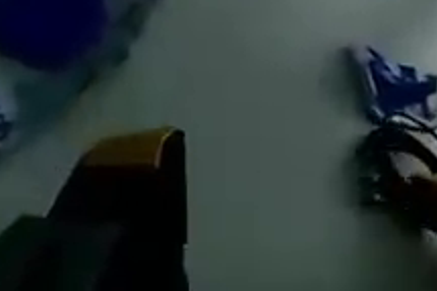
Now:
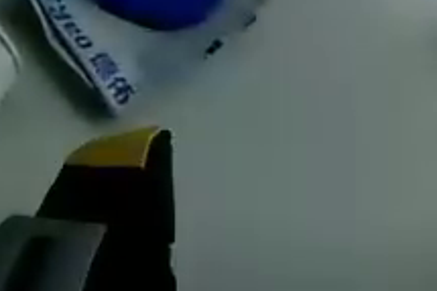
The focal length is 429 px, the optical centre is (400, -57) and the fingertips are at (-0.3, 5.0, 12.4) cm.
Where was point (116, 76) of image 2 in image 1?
out of view
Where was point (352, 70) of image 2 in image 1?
[226, 103]
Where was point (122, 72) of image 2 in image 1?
[0, 108]
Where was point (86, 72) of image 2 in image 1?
out of view
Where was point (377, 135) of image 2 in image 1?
[250, 168]
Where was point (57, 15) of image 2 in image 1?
out of view
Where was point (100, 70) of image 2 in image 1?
out of view
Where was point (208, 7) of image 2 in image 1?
[83, 42]
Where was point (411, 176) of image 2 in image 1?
[285, 208]
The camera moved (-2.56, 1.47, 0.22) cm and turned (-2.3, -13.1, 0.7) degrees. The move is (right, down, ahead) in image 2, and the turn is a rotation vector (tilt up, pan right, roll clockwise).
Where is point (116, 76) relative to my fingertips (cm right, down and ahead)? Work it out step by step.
Match in image 1: out of view, so can't triangulate
Depth by eye ≈ 17.0 cm
Right of the camera ≈ -14.0 cm
Down from the camera ≈ 6.5 cm
From the fingertips = (right, down, depth) − fingertips = (-14.0, 6.5, 17.0) − (-0.3, 5.0, 12.4) = (-13.7, 1.5, 4.6) cm
Would the fingertips close on that exact spot? no
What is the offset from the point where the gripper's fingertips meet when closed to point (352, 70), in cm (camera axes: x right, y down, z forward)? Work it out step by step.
Match in image 1: (226, 103)
Lens distortion: too large to triangulate
Depth by eye ≈ 31.3 cm
Right of the camera ≈ -3.6 cm
Down from the camera ≈ 9.6 cm
From the fingertips = (right, down, depth) − fingertips = (-3.6, 9.6, 31.3) − (-0.3, 5.0, 12.4) = (-3.3, 4.6, 18.9) cm
Would the fingertips close on that exact spot? no
